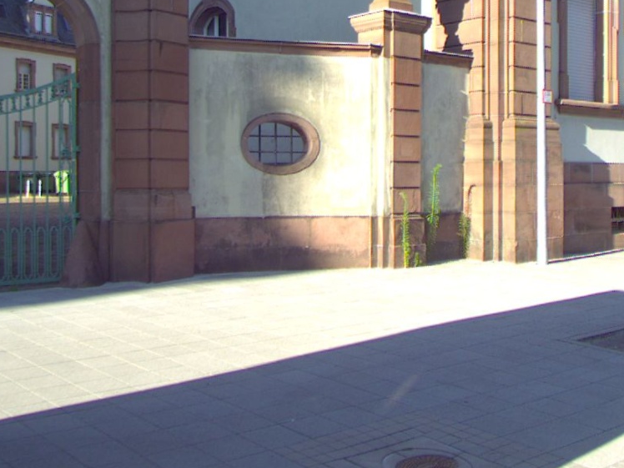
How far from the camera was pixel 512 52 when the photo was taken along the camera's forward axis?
12.4 m

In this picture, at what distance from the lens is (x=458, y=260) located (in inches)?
475

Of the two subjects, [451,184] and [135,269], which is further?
[451,184]

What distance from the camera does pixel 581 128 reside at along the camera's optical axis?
45.3ft

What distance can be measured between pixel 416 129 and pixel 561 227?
3.04 meters

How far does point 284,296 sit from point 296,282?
2.93 ft

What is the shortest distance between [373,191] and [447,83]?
217cm

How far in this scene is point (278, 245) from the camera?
36.6 feet

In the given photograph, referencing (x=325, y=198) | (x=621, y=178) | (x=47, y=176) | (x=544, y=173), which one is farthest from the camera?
(x=621, y=178)

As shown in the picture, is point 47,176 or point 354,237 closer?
point 47,176

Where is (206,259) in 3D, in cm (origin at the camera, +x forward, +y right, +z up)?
(1078, -138, -32)

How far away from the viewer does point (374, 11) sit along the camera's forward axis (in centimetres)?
1133

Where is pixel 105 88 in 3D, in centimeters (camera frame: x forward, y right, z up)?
(1005, -256, 174)

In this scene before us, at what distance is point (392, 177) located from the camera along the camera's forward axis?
11541 millimetres

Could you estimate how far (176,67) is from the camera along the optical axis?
1024 centimetres

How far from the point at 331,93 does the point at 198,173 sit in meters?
2.14

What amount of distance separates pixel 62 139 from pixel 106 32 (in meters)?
1.37

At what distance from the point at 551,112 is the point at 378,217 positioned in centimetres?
361

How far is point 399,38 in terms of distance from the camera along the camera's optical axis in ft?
37.4

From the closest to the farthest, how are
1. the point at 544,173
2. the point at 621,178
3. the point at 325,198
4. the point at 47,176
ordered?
the point at 47,176
the point at 325,198
the point at 544,173
the point at 621,178

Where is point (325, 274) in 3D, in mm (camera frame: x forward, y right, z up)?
(10525, 156, -478)

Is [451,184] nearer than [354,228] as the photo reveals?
No

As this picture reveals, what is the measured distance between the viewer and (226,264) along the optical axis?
10.9 metres
